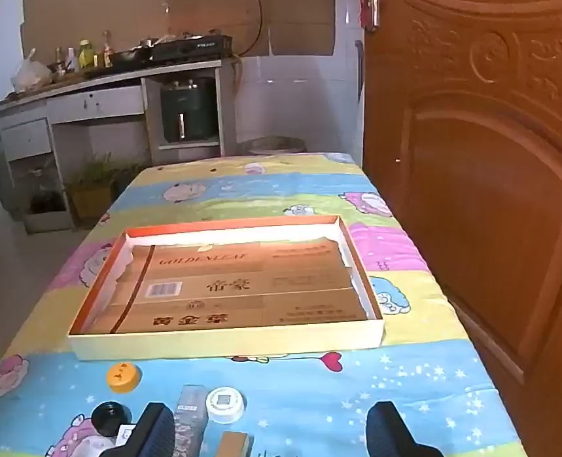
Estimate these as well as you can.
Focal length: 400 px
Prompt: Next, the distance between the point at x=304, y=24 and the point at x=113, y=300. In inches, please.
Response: 76.3 inches

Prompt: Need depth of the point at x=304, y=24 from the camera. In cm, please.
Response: 194.3 centimeters

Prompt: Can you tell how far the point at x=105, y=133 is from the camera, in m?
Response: 1.964 meters

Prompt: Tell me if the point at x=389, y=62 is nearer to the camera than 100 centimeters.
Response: yep

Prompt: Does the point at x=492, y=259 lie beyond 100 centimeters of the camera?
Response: nope

